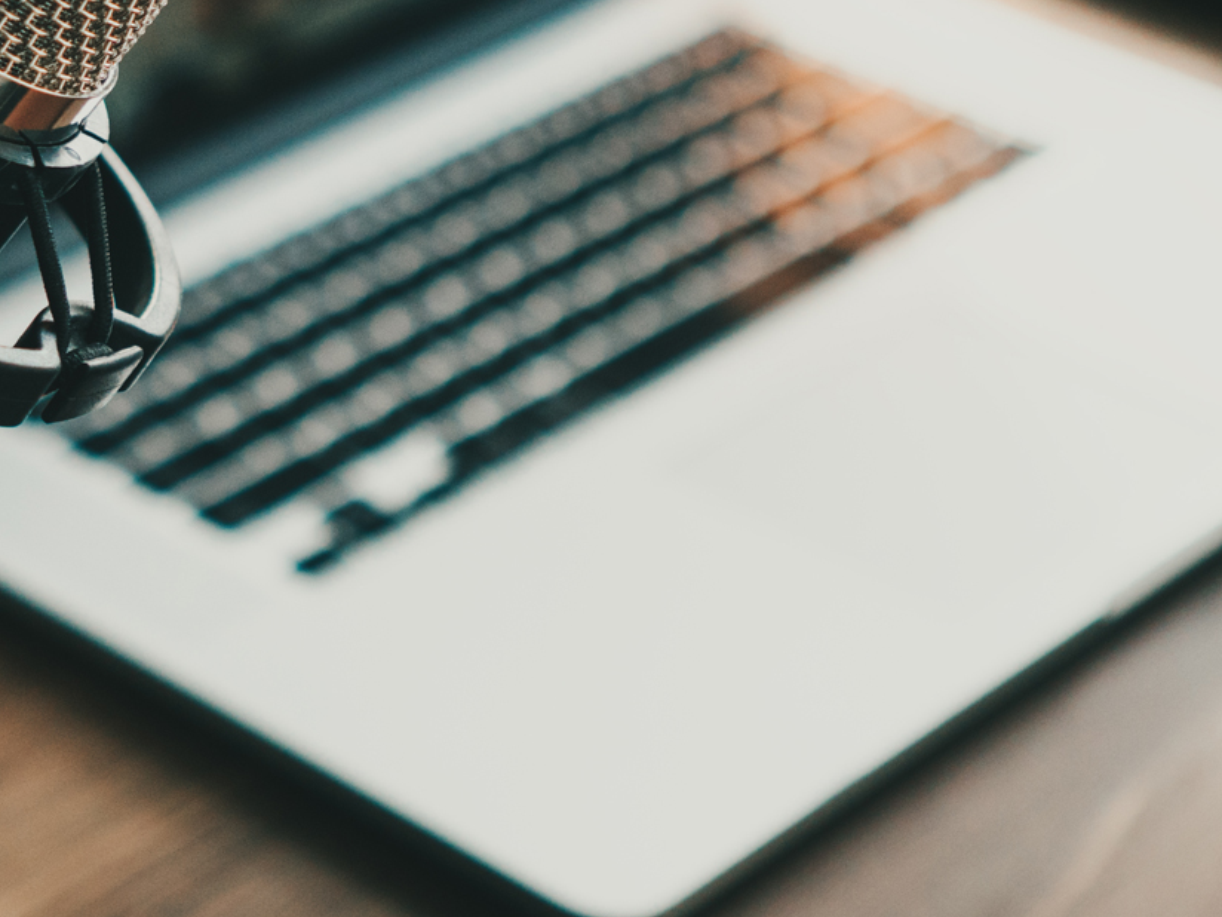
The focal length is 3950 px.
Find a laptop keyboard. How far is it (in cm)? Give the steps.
Location: (522, 288)
Edges: (120, 466), (949, 116)
Apparent span = √((949 − 120)² + (466 − 116)²) = 900 px
Physical span ≈ 20.3 cm
Depth = focal length × physical span / apparent span = 3950 × 20.3 / 900 = 89.1 cm
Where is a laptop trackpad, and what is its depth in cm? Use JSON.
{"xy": [973, 466], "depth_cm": 83.1}
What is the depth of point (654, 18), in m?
1.02
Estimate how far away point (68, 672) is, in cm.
78.7
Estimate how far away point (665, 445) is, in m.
0.83
